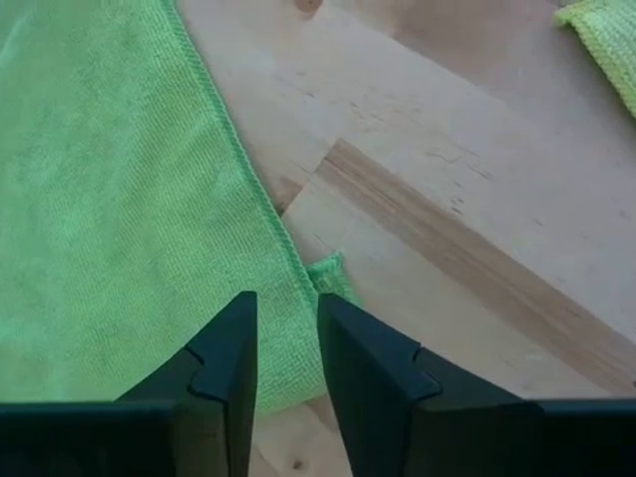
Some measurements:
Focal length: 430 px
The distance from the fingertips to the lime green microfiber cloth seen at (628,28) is 5.8in.
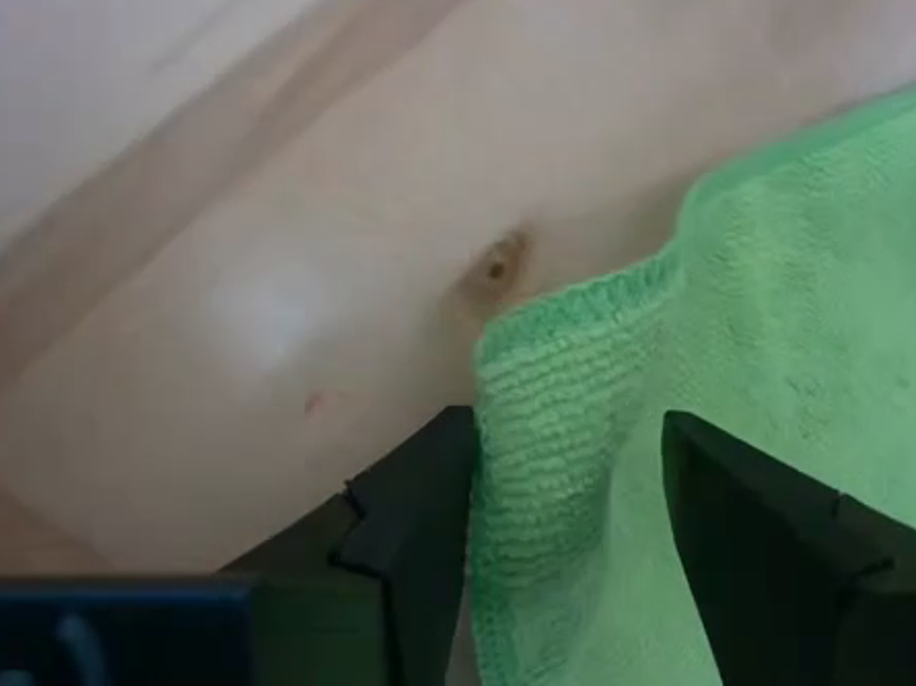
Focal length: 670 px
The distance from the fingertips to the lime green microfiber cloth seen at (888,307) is 3.5in.
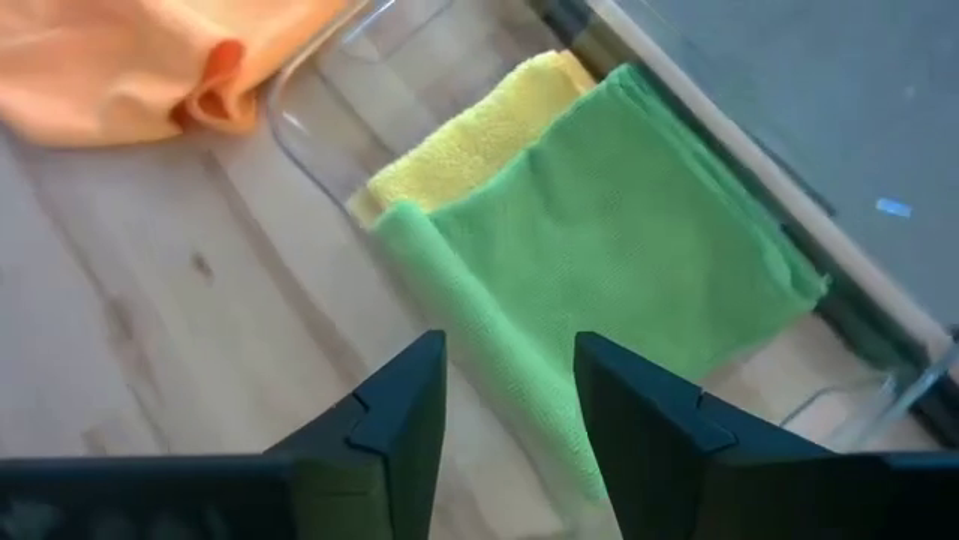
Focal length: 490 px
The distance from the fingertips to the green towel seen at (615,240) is 6.3in.
